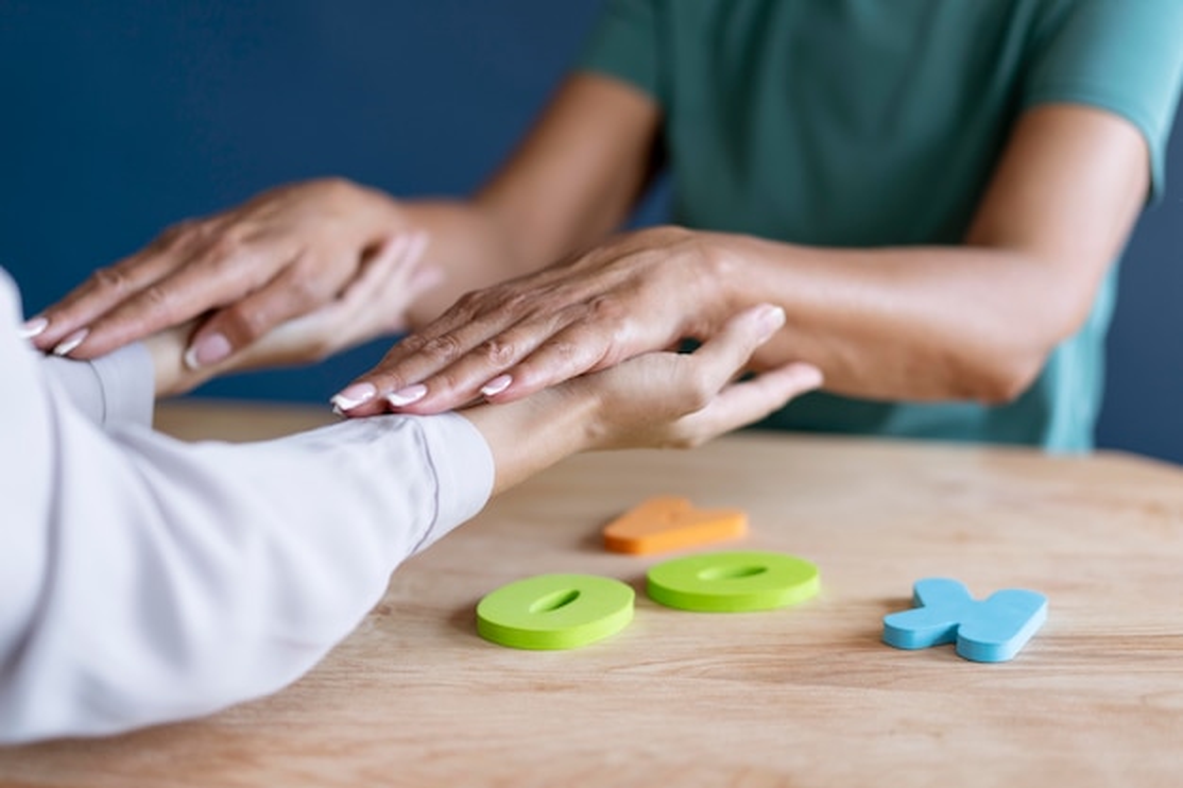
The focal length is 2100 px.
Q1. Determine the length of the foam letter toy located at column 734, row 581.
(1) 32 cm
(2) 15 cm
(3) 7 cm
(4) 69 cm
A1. 3

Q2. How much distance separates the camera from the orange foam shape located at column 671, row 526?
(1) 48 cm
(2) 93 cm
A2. 2

